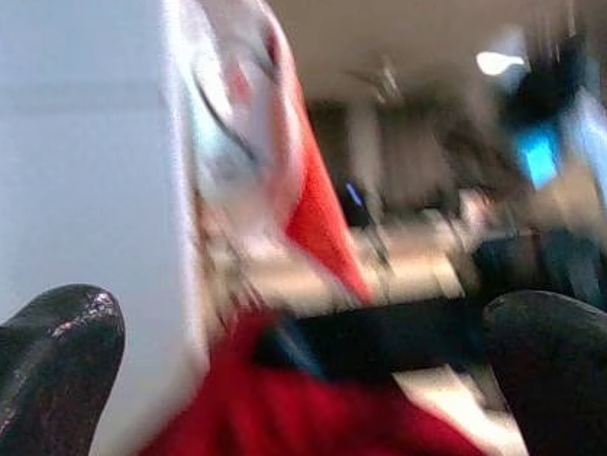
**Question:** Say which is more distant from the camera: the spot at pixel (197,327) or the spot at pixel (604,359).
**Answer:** spot at pixel (197,327)

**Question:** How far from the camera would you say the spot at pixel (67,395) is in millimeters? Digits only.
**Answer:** 75

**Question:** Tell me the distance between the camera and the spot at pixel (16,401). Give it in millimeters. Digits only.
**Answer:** 62

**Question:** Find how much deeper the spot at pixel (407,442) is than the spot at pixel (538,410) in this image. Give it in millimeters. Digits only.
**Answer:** 66

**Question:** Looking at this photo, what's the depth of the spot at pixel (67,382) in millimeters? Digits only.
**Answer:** 75

